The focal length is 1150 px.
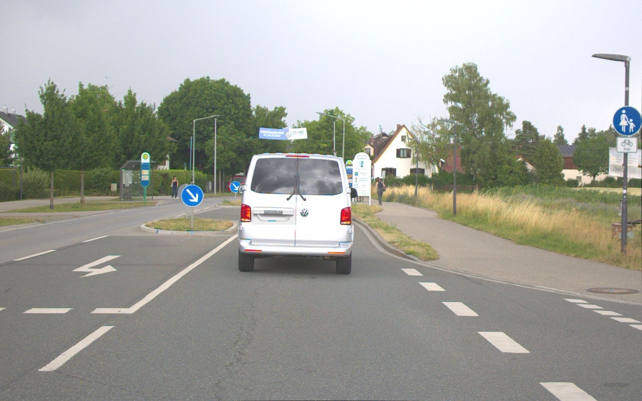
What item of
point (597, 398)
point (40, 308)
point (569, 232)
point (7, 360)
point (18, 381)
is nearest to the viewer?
point (597, 398)

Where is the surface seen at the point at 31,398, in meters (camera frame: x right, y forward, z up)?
(-1.96, 7.82, -1.37)

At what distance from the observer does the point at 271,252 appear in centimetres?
1786

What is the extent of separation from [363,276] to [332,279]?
967 mm

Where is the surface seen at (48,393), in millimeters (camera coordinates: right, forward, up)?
(-1900, 8072, -1378)

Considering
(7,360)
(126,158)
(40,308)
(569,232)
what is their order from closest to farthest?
(7,360), (40,308), (569,232), (126,158)

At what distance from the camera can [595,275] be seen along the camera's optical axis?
19.6 m

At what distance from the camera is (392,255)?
79.9 ft

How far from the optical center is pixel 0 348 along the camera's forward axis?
1009 cm

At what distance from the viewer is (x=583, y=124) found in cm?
2281

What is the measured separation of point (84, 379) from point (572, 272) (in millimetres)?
13298

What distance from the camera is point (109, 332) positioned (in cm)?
1116

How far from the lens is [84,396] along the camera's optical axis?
26.0 ft

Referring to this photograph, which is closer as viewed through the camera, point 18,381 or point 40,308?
point 18,381

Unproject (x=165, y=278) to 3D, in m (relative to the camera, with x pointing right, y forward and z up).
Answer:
(-2.34, 17.43, -1.24)

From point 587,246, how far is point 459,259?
4767 mm

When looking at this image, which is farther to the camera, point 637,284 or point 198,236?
point 198,236

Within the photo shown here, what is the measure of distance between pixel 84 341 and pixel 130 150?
65268 mm

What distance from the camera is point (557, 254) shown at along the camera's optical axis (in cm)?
2564

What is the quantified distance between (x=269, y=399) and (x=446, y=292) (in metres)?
8.44

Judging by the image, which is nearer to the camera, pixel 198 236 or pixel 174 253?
pixel 174 253

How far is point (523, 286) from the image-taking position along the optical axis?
1775cm

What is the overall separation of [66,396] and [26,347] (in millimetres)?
2411
